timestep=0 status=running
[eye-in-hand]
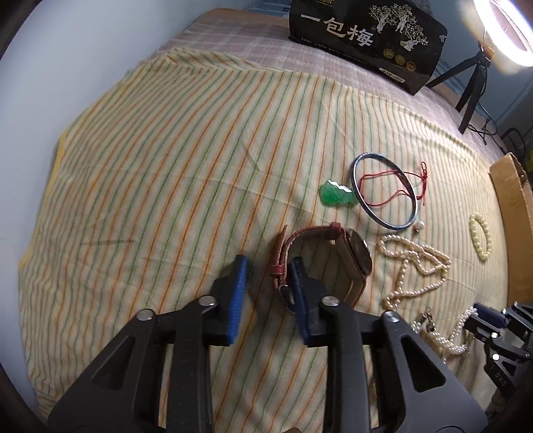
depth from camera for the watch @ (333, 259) Approximately 0.123 meters.
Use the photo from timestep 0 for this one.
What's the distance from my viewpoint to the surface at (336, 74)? Looks like 0.209 meters.
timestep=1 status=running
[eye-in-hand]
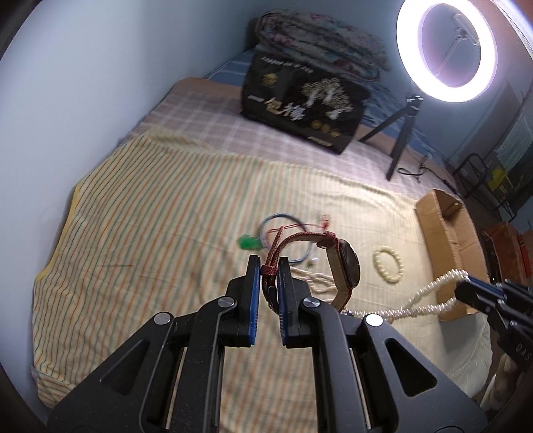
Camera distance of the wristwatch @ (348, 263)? That's 0.111 meters.
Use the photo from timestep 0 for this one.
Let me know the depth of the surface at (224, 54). 0.189 meters, roughly.
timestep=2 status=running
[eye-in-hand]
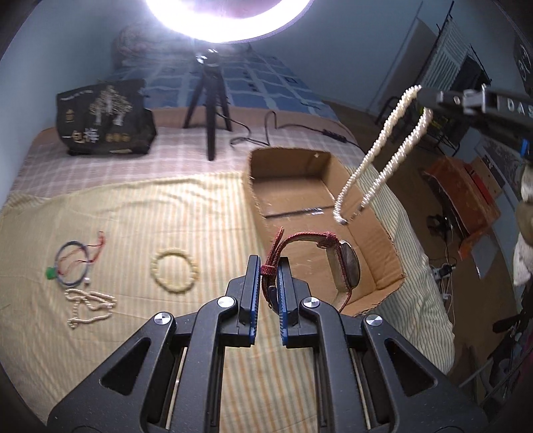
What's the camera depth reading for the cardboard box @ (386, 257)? The camera is 0.266 meters from the cardboard box @ (386, 257).
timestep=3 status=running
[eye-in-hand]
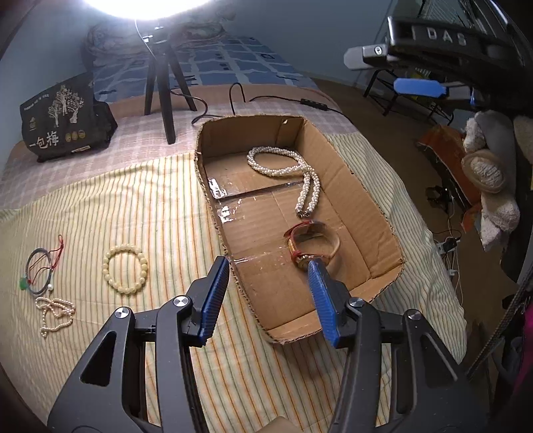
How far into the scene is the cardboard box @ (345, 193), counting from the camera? Roughly 0.259 meters.
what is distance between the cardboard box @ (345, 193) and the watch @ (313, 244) About 0.083 meters.
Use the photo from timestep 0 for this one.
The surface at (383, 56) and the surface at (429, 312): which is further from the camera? The surface at (383, 56) is further away.
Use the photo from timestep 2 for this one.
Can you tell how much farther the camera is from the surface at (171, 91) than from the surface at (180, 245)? Just about 0.286 meters.
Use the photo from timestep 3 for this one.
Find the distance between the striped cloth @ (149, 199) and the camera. Somewhere near 0.236 meters.
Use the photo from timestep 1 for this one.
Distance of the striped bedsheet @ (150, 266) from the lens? 0.198 meters.
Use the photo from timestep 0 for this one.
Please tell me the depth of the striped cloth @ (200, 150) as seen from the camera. I'd estimate 0.141 meters.
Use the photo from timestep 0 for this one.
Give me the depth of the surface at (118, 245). The depth is 0.112 meters.
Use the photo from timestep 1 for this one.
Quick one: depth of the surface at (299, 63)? Roughly 0.301 meters.
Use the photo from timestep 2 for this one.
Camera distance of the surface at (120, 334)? Looks like 0.163 meters.
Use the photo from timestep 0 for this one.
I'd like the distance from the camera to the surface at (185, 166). 0.135 meters from the camera.
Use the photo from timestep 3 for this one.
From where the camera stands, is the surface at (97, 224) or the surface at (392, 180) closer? The surface at (97, 224) is nearer.
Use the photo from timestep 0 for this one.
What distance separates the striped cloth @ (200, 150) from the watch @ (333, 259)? I get 0.120 meters.
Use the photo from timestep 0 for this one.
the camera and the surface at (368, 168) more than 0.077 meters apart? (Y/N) Y
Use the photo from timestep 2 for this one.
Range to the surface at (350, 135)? Estimated at 0.602 meters.
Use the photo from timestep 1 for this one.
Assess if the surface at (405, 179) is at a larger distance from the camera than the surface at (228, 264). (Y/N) Y
